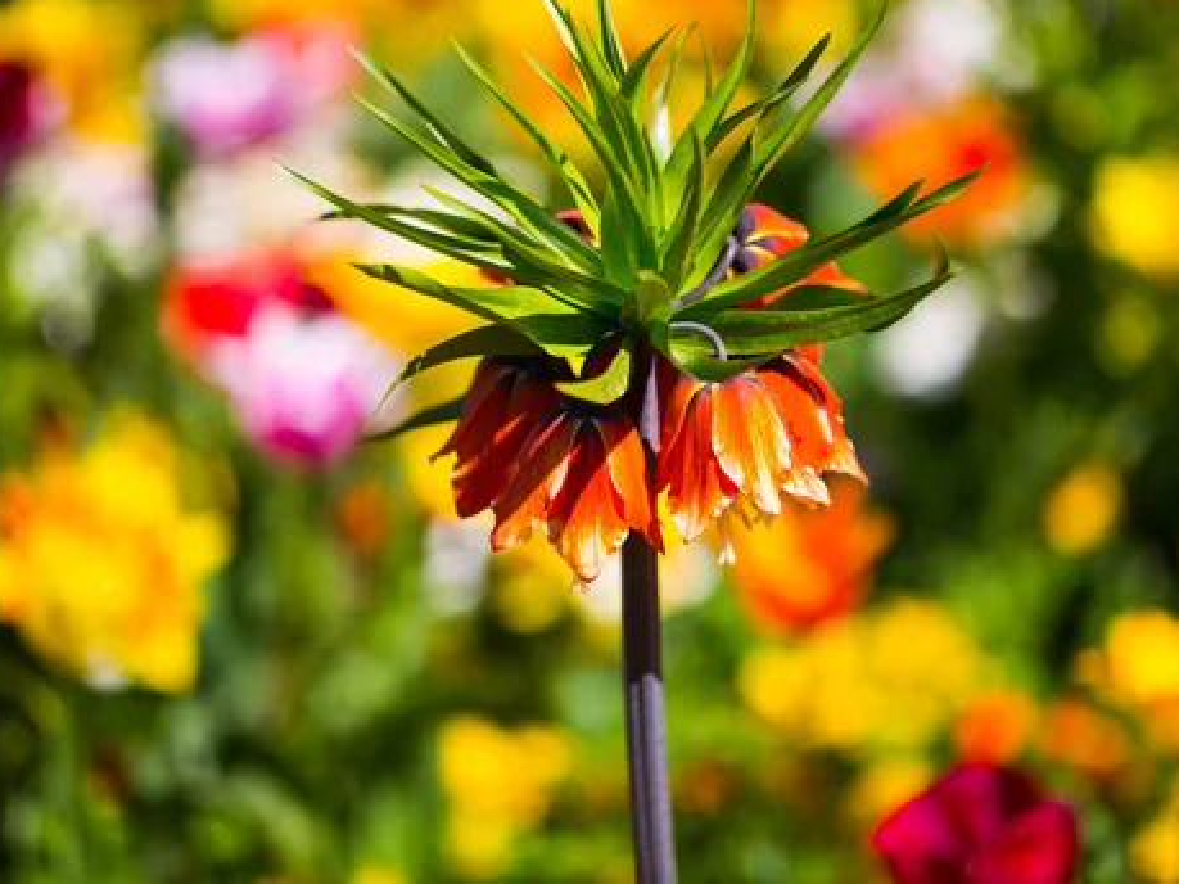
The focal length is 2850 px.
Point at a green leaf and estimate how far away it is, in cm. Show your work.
Location: (828, 247)
Endpoints: (692, 314), (977, 176)
Span in pixels = √((977 - 692)² + (314 - 176)²) = 317 px
True span ≈ 8.4 cm
Distance = focal length × true span / span in pixels = 2850 × 8.4 / 317 = 75.5 cm
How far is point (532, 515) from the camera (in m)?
0.768
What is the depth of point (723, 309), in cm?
77.6
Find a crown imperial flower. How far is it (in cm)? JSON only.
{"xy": [640, 301], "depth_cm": 75.2}
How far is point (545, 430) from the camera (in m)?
0.769
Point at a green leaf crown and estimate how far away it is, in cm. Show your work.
Location: (635, 214)
Endpoints: (332, 214), (949, 199)
Span in pixels = √((949 - 332)² + (214 - 199)²) = 617 px
True span ≈ 16.7 cm
Distance = focal length × true span / span in pixels = 2850 × 16.7 / 617 = 77.1 cm
